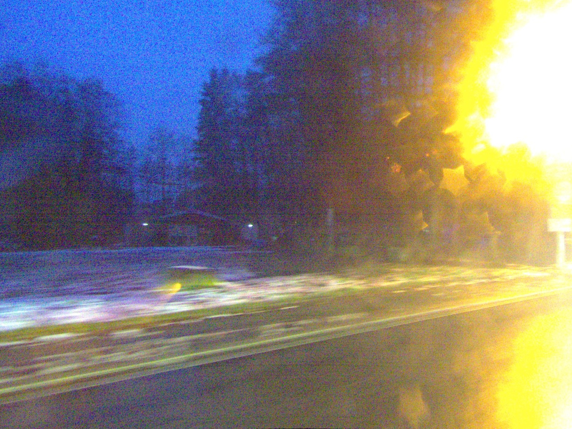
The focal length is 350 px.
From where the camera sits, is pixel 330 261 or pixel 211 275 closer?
pixel 211 275

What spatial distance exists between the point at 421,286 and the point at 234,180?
40.0m

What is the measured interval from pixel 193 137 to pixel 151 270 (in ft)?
110

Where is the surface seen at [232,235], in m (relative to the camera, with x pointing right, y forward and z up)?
(-6.06, 40.83, -2.26)

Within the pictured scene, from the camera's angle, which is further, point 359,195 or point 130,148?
point 130,148

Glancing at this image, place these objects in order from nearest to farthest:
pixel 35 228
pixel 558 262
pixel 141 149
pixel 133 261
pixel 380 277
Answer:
pixel 380 277 → pixel 558 262 → pixel 133 261 → pixel 35 228 → pixel 141 149

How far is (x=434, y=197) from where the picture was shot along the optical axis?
14.6 metres

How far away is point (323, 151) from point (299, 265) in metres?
5.51

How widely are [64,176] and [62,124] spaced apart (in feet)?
20.8

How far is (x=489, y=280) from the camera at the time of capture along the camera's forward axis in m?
8.64

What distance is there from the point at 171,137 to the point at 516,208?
137ft

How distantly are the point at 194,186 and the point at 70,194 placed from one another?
13934 mm

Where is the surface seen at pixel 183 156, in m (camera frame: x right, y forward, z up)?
(-13.73, 48.30, 7.57)

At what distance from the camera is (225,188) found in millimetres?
46256

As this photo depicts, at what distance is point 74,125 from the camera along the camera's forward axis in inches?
1411

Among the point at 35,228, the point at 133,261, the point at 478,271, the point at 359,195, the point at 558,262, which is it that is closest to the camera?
the point at 478,271

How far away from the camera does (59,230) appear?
130ft

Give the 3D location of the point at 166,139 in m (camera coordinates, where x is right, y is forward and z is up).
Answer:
(-15.86, 48.05, 9.56)

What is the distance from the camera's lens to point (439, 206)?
1469 cm

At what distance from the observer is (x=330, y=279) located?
8.12 meters

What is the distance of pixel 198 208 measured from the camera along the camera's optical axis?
3978cm

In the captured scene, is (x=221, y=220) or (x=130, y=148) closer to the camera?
(x=221, y=220)

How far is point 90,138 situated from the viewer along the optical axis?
35.2 meters
